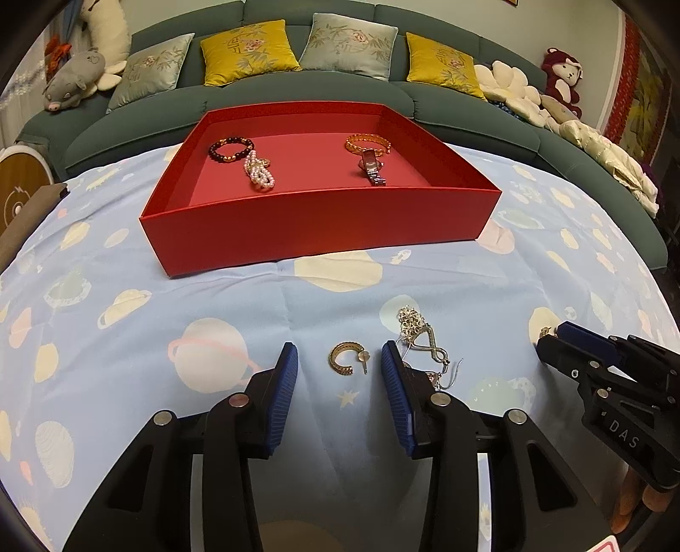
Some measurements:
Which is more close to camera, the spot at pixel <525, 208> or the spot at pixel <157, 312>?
The spot at pixel <157, 312>.
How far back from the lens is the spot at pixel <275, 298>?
About 14.2 cm.
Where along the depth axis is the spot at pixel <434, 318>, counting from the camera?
About 14.6 cm.
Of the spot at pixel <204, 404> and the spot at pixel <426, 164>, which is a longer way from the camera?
The spot at pixel <426, 164>.
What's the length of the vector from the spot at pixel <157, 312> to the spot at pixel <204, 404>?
About 6.6 cm.
